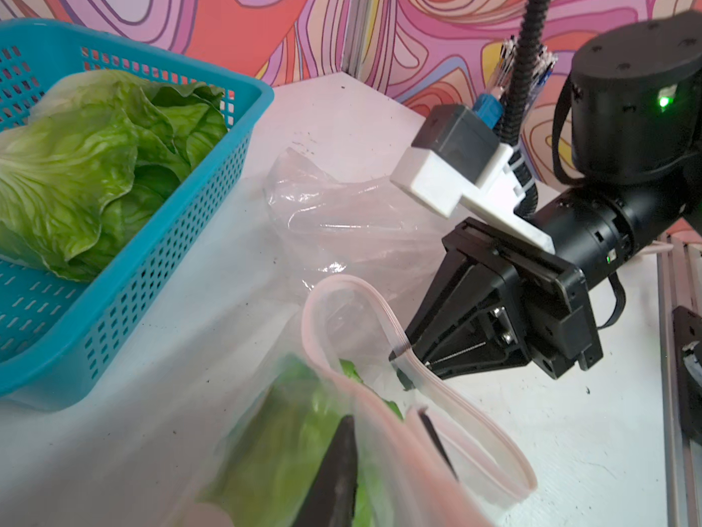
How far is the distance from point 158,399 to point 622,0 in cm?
74.6

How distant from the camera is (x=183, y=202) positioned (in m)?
0.24

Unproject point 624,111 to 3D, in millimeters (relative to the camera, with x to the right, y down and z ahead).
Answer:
(139, -72, 155)

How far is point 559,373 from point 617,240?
3.23 inches

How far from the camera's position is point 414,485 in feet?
0.23

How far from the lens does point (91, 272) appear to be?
26.2cm

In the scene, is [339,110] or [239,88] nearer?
[239,88]

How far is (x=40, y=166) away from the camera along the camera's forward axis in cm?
25.0

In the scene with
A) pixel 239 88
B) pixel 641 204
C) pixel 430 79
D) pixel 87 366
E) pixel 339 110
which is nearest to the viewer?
pixel 641 204

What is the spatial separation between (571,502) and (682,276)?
1.444 feet

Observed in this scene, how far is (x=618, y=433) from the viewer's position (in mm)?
302

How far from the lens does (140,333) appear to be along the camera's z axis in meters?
0.29

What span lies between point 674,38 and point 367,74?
0.73 meters

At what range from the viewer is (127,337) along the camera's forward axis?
0.914 feet

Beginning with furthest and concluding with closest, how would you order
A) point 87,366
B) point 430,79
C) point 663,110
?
point 430,79, point 87,366, point 663,110

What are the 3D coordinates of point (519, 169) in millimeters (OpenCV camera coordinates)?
(95, -50, 180)

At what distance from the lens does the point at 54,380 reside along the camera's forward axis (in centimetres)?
20.7

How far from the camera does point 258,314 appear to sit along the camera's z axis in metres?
0.32

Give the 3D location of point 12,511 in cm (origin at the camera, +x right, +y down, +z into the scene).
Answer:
(-18.6, 12.8, 21.4)

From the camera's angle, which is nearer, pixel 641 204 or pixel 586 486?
pixel 641 204

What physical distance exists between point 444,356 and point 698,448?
0.32 m

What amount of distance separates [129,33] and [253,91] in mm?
218

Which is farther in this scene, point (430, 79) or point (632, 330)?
point (430, 79)
